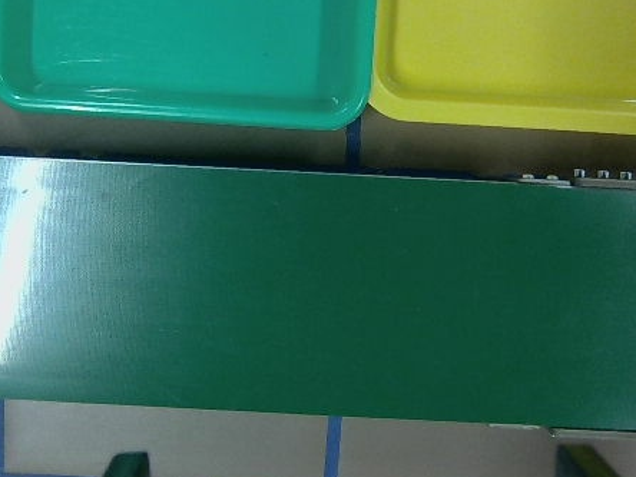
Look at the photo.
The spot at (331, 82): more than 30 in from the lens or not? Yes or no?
no
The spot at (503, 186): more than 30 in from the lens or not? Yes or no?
no
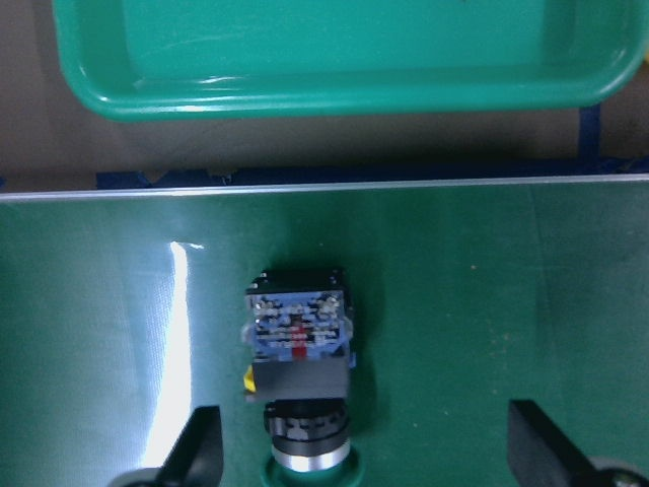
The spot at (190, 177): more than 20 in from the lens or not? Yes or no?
no
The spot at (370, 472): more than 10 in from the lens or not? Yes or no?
no
